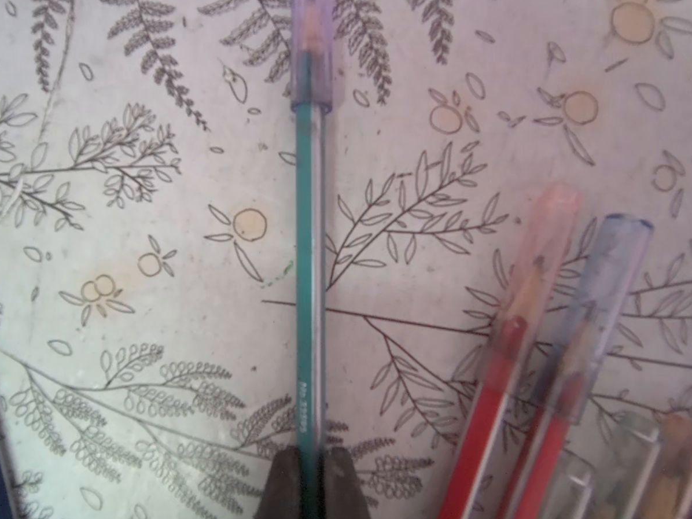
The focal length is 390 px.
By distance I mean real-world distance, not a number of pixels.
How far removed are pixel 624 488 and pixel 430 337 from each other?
0.192ft

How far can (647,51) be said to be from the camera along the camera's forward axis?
10.7 centimetres

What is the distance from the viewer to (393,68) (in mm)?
102

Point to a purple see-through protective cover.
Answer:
(312,16)

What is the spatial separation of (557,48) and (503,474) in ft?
0.335

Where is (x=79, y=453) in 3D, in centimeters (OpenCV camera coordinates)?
(-6.9, 4.7, 9.5)

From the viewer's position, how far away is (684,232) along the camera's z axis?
107 millimetres

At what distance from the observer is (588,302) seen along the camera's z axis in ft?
0.343

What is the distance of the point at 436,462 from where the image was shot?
101 mm

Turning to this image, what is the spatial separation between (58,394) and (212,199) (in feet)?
0.202

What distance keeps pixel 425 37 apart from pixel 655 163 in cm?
6.6

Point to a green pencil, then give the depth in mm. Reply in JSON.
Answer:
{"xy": [309, 273], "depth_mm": 96}

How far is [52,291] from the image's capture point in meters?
0.094

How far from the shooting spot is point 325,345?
0.099 meters

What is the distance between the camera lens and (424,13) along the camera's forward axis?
0.338 ft

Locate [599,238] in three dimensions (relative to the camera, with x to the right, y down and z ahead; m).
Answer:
(0.063, -0.005, 0.105)
